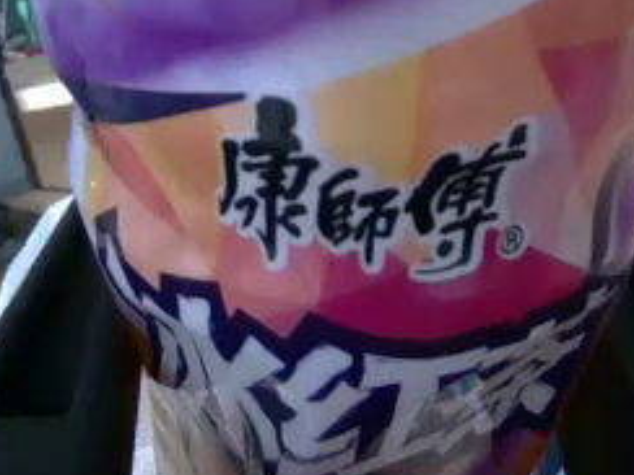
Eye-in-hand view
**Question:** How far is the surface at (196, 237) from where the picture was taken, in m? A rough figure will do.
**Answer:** 0.07

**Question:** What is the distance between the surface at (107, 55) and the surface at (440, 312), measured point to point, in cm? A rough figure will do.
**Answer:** 4

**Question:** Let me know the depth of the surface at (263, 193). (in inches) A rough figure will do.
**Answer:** 3

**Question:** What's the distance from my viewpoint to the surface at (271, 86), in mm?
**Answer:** 64

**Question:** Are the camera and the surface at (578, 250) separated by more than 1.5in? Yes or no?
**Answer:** Yes

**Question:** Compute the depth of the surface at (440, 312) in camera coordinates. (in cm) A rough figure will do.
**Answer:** 8

